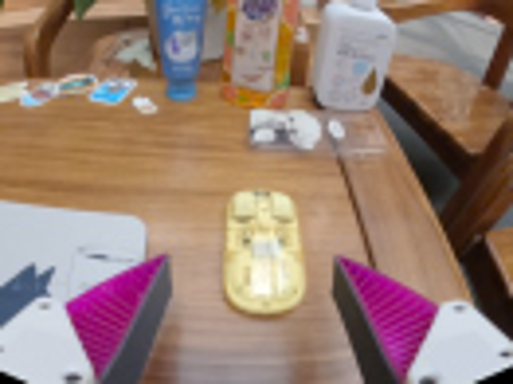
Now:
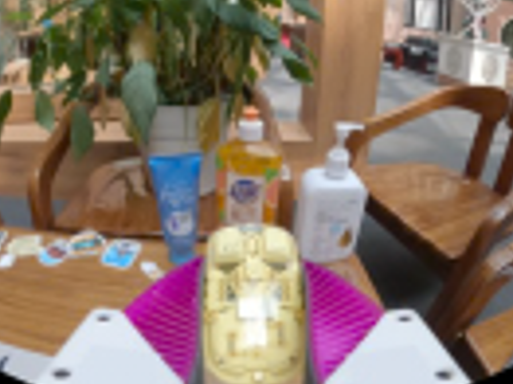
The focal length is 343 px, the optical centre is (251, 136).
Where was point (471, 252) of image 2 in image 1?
[493, 150]
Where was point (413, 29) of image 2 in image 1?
out of view
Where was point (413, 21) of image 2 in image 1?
out of view
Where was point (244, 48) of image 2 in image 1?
out of view
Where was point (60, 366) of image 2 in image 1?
on the gripper
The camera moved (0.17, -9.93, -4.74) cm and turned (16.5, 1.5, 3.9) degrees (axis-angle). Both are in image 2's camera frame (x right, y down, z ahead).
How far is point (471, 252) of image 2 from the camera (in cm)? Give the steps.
In image 1: (493, 150)
Lens distortion: too large to triangulate
Depth ≈ 61.2 cm
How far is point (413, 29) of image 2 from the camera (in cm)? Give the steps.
In image 1: out of view, so can't triangulate
Depth ≈ 667.6 cm
